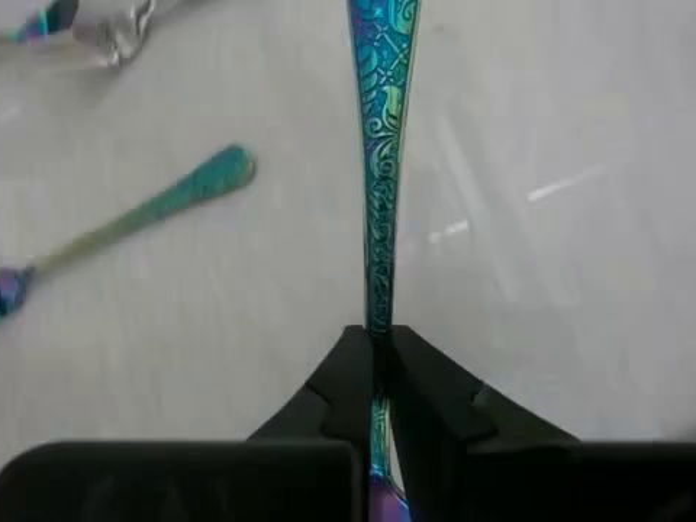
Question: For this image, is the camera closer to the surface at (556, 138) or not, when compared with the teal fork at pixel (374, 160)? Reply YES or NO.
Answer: NO

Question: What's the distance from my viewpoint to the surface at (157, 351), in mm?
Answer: Roughly 223 mm.

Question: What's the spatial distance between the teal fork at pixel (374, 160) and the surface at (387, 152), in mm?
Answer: About 3 mm, straight-line.

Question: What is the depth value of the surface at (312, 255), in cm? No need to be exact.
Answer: Roughly 21 cm from the viewpoint.

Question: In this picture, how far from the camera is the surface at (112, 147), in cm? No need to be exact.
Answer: 24 cm from the camera.

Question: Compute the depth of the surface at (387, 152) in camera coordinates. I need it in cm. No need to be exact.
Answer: About 9 cm.

